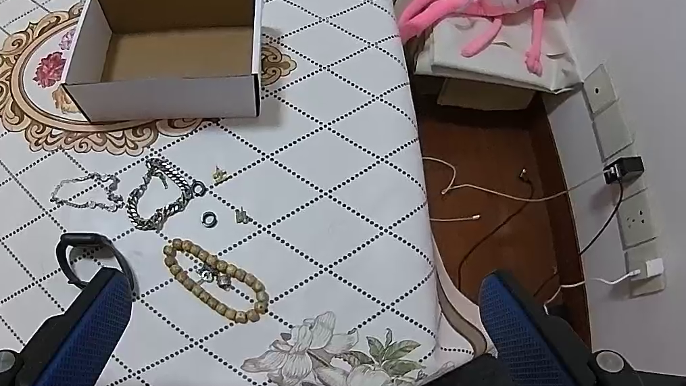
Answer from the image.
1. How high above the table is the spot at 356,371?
It's 0 millimeters up.
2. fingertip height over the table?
The drop is 222 millimeters.
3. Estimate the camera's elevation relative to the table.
It's 355 millimeters up.
